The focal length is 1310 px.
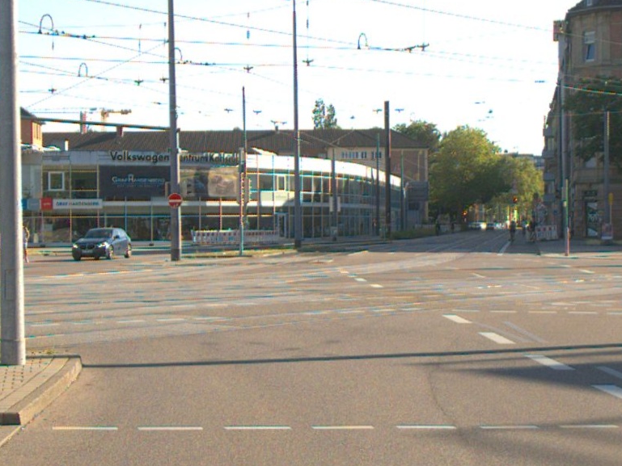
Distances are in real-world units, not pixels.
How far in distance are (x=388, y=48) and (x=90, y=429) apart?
21.7 meters

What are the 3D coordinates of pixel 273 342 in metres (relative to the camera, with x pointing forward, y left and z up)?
(17.64, 0.50, -1.42)

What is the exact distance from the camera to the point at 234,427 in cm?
1036

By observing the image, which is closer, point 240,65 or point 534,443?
point 534,443

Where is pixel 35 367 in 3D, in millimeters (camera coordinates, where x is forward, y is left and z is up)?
(13289, 2825, -1322)

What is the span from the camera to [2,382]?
1198cm

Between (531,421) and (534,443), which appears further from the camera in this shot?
(531,421)

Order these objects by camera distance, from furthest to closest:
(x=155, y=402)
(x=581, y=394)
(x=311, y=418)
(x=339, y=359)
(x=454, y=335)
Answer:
(x=454, y=335)
(x=339, y=359)
(x=581, y=394)
(x=155, y=402)
(x=311, y=418)

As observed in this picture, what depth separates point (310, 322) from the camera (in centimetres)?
2070

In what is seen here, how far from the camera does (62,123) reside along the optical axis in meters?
55.4

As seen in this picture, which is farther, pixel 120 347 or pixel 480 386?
pixel 120 347

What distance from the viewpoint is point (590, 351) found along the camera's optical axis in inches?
672

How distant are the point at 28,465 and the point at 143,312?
598 inches

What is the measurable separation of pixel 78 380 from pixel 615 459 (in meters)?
5.91

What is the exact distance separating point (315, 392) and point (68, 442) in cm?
375

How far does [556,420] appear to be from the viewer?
11.2 m

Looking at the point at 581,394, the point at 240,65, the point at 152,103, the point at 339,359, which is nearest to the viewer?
the point at 581,394

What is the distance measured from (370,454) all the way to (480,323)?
1178 cm

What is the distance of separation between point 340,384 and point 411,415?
224cm

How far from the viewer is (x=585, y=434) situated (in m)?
10.4

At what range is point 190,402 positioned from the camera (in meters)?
11.8

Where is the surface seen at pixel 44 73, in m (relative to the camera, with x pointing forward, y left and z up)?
(33.50, 6.91, 3.94)

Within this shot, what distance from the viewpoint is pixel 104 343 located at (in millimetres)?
17269
